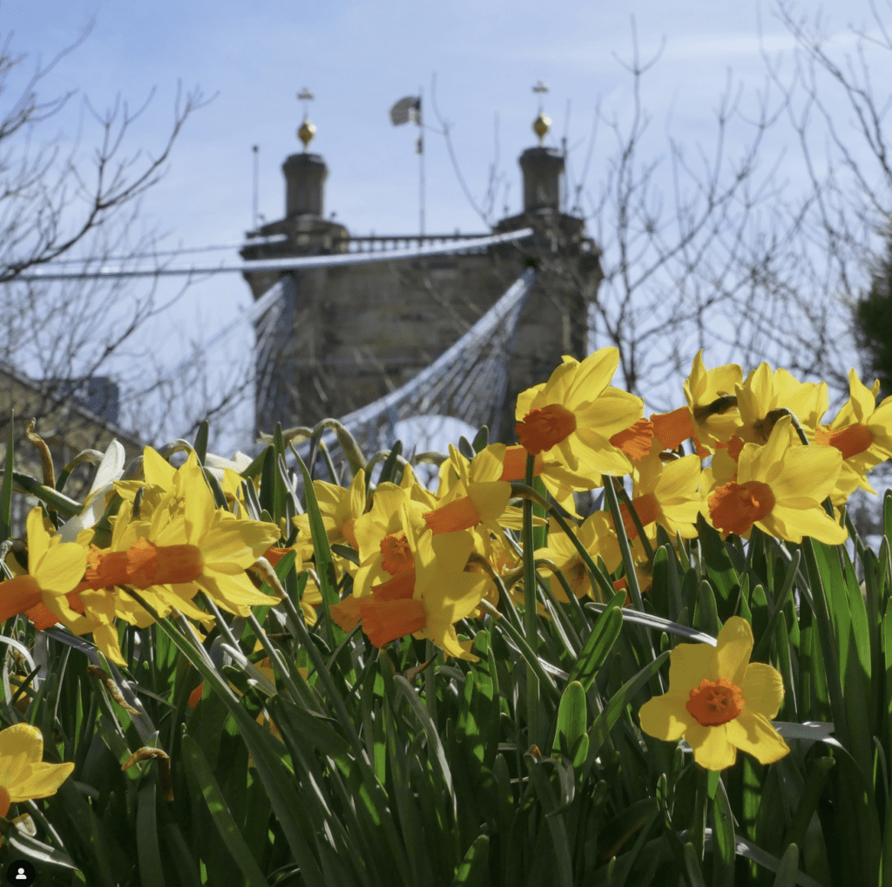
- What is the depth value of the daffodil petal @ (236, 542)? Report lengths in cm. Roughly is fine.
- 71 cm
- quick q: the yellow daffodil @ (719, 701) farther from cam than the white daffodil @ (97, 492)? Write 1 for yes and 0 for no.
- 0
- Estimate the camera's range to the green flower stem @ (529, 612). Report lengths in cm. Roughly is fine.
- 75 cm
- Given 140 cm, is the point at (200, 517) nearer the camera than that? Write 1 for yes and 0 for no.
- 1
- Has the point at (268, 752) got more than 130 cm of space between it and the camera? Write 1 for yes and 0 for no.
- 0
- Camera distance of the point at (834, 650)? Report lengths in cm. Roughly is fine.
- 79 cm
